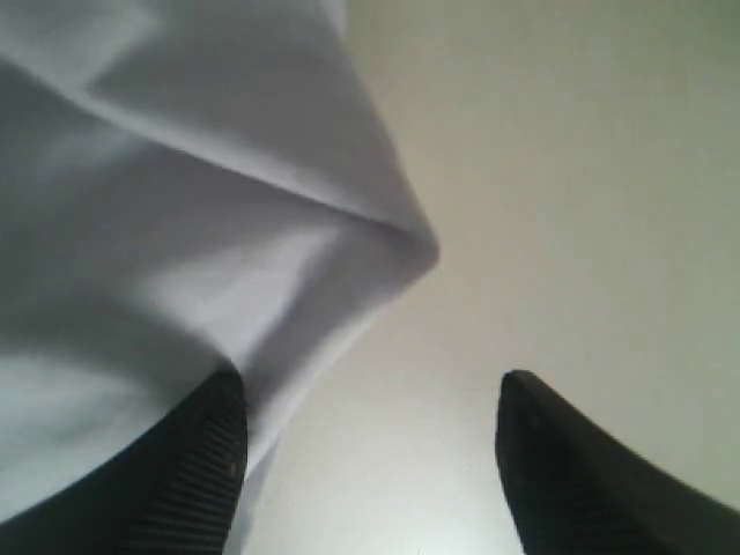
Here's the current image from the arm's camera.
The gap between the jaw tips and the cloth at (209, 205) is about 2 inches.
